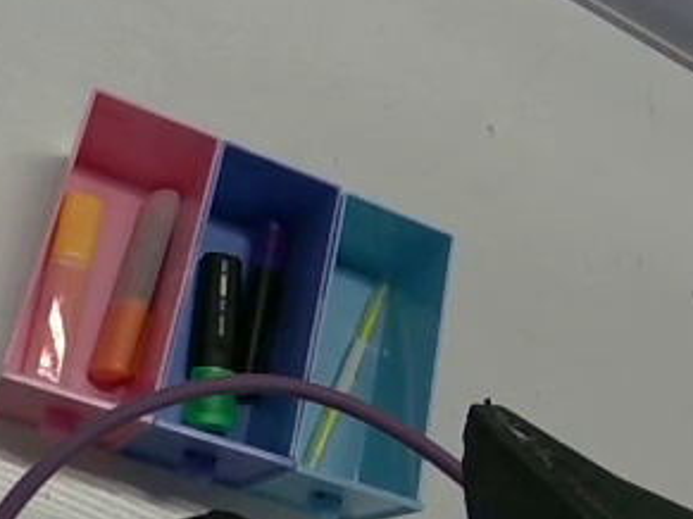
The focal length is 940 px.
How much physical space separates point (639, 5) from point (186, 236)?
0.526m

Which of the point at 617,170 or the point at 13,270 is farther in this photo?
the point at 617,170

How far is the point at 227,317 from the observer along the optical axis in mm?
529

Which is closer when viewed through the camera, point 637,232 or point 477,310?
point 477,310

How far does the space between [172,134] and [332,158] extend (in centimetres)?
15.3

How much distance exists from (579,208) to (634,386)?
0.138 meters

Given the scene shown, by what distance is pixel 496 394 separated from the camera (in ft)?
2.053

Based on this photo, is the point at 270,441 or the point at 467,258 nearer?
the point at 270,441

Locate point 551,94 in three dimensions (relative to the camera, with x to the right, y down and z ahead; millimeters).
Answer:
(157, -127, 760)

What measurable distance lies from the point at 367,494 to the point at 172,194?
20.4 cm

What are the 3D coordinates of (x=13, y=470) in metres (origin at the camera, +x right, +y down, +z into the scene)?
(-0.172, 0.109, 0.460)

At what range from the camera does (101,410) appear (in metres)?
0.426

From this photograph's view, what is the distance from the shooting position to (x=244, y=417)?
526 millimetres

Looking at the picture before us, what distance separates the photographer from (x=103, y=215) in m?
0.533

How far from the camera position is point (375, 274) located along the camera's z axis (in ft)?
1.975

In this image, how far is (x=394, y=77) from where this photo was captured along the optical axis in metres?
0.689

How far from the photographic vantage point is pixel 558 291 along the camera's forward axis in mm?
685

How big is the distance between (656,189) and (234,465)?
17.96 inches

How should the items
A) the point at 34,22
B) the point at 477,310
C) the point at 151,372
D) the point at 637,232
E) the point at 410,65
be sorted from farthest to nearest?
the point at 637,232
the point at 410,65
the point at 477,310
the point at 34,22
the point at 151,372

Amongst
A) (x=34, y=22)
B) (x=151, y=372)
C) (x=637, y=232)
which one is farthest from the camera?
(x=637, y=232)

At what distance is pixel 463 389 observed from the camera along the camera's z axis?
0.614 m

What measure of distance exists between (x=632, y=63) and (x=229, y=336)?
471mm

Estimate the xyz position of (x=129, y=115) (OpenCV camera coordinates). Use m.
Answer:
(-0.117, -0.077, 0.498)
